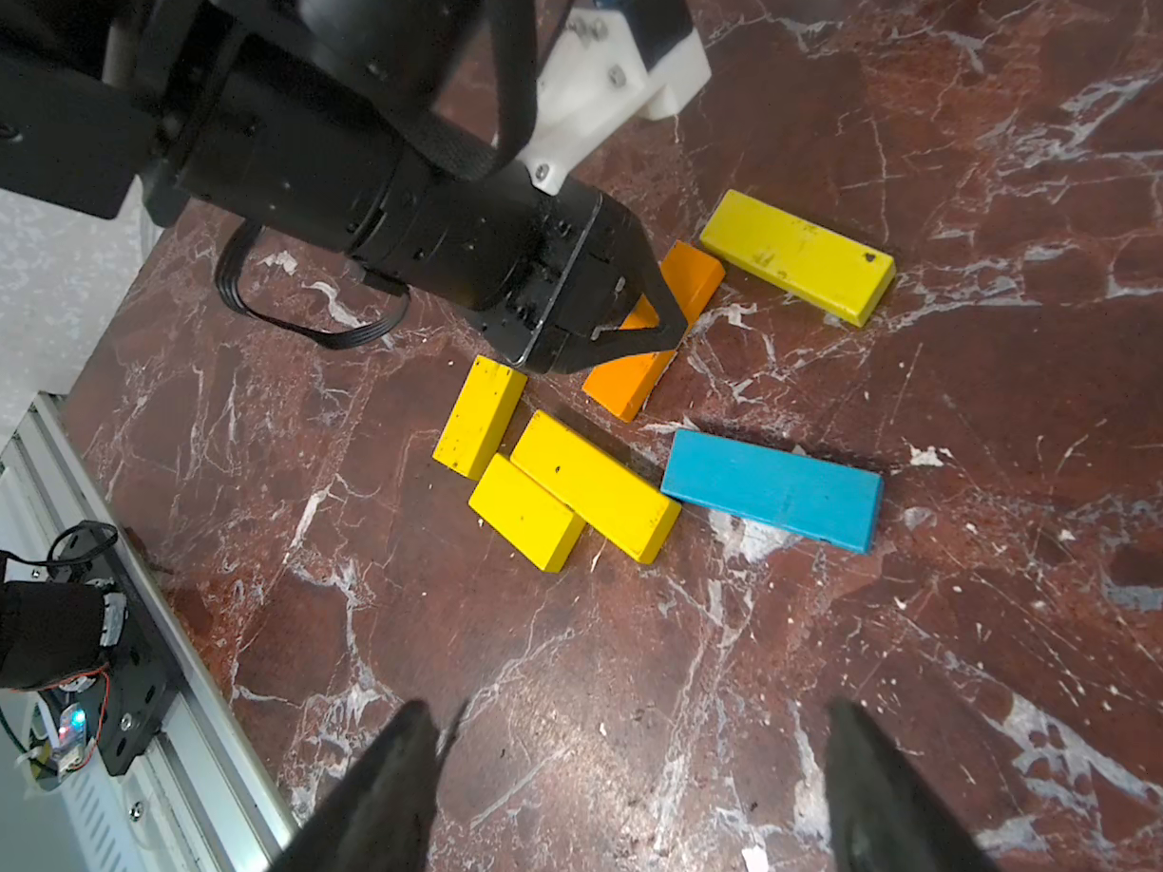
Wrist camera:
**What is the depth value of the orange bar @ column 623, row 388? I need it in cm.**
approx. 31.8 centimeters

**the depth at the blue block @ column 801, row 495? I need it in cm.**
approx. 26.3 centimeters

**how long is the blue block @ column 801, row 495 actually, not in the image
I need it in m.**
approx. 0.089 meters

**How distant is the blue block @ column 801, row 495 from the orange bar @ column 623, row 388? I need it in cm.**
approx. 9.9 centimeters

